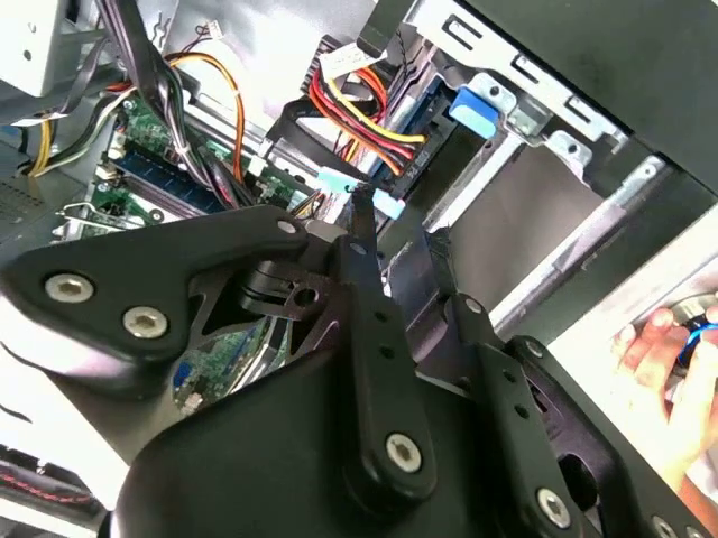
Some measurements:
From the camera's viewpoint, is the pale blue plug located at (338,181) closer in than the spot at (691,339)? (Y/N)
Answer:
Y
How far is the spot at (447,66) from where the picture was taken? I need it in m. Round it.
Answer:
Looks like 0.16 m.
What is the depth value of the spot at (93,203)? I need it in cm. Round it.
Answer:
It's 34 cm away.
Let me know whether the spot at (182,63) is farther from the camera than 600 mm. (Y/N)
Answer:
N
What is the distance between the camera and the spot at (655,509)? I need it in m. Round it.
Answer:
It's 0.08 m away.
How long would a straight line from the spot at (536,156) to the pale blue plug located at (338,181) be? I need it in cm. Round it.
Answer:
Roughly 16 cm.
